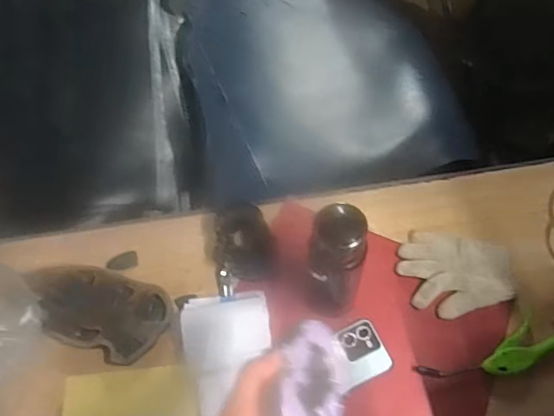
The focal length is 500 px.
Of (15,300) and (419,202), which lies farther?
(419,202)

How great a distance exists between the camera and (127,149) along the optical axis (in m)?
1.328

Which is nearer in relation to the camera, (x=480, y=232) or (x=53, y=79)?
(x=480, y=232)

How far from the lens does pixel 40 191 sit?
4.391 feet

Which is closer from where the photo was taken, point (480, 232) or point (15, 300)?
point (15, 300)

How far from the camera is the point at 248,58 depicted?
139.6 centimetres

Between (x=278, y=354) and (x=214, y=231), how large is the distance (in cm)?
43.9

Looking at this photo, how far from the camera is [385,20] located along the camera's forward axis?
1.466 m

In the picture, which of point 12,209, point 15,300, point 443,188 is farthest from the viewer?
point 12,209

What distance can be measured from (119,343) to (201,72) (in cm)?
84.3

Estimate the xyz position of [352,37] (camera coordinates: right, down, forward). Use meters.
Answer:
(0.216, -0.472, 1.425)

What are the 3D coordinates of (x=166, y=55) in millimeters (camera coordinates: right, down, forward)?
(-306, -431, 1516)

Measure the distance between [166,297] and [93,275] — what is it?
116mm

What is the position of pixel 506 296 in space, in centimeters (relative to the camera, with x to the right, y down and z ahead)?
(35.5, 13.7, 73.7)

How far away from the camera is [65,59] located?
56.54 inches

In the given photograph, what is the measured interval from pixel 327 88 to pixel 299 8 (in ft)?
1.196

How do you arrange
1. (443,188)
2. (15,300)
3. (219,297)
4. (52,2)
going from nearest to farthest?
1. (15,300)
2. (219,297)
3. (443,188)
4. (52,2)

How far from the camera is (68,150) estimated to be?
1350 mm

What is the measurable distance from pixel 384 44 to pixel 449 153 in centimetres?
37.9

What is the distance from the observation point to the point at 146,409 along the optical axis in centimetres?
71.5

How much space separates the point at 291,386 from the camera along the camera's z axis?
1.265ft

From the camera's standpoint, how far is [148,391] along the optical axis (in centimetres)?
72.1

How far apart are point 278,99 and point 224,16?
1.133 feet
